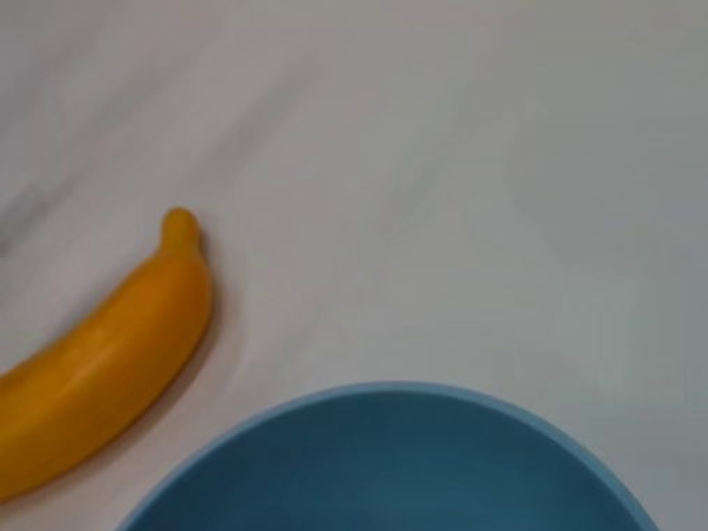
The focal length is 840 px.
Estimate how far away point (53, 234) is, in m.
0.39
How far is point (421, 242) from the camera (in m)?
0.33
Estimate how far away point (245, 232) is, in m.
0.36
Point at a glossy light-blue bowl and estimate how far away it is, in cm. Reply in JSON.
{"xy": [395, 524], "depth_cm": 24.2}
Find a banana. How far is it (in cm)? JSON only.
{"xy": [81, 390], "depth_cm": 29.5}
